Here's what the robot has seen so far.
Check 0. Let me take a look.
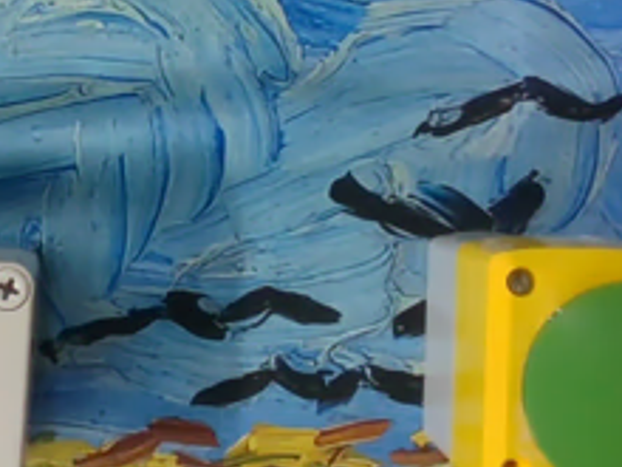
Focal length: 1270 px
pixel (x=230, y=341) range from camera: 43.0 cm
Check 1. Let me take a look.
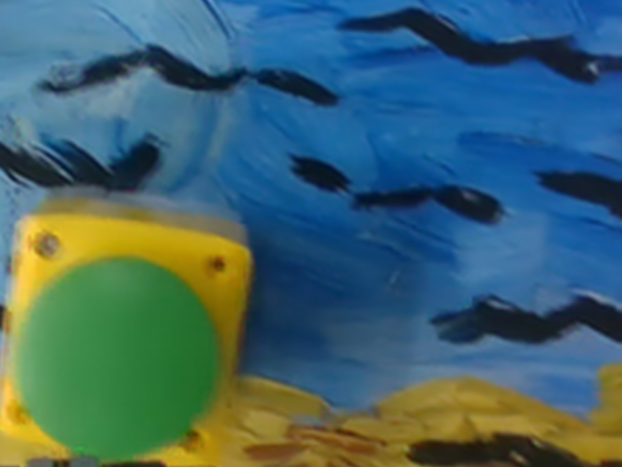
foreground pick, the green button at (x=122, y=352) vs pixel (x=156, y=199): the green button at (x=122, y=352)
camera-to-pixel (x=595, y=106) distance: 44.9 cm
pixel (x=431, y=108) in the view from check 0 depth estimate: 43.5 cm
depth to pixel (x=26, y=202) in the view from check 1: 43.7 cm
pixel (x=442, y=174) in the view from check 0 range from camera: 43.8 cm
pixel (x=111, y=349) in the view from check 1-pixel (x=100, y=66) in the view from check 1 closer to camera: pixel (x=111, y=349) in the view from check 1
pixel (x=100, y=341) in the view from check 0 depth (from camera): 42.1 cm
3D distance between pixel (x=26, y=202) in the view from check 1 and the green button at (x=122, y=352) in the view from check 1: 9.8 cm
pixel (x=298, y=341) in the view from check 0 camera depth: 43.4 cm
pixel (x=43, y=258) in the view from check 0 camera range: 41.5 cm
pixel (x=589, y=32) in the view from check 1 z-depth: 44.4 cm
